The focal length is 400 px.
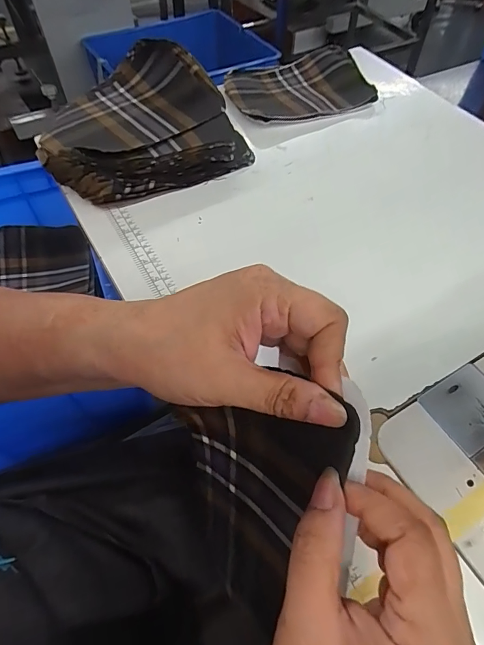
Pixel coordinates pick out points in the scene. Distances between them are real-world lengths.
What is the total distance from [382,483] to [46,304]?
194 mm

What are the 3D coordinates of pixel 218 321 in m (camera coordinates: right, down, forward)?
(-0.011, 0.000, 0.184)

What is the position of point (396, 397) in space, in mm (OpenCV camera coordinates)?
(124, 61, 310)

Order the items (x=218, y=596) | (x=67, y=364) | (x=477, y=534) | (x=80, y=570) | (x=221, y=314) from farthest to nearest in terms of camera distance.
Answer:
(x=218, y=596)
(x=80, y=570)
(x=477, y=534)
(x=67, y=364)
(x=221, y=314)

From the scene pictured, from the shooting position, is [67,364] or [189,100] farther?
[189,100]

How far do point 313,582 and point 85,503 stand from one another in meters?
0.317

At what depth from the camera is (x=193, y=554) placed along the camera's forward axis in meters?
0.399

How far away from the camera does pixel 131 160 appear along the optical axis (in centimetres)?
42.9

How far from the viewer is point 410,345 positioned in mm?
336

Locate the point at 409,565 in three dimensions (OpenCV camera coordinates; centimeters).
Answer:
(6.6, 9.6, 15.0)

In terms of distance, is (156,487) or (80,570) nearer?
(80,570)

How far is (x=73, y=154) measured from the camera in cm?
40.6

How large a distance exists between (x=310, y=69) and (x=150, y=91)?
24.6 cm

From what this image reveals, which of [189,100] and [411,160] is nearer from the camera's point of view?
[189,100]

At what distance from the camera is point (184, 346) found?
181 mm

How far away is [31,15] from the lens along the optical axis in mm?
1436

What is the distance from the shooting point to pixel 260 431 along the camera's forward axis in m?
0.233

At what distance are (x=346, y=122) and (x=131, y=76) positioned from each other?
0.278m

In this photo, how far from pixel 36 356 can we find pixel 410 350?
0.916ft

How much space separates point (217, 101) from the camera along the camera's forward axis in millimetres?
490

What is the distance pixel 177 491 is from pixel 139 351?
28.8 centimetres

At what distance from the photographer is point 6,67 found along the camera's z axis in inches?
79.99

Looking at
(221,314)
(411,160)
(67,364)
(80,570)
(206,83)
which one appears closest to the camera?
(221,314)
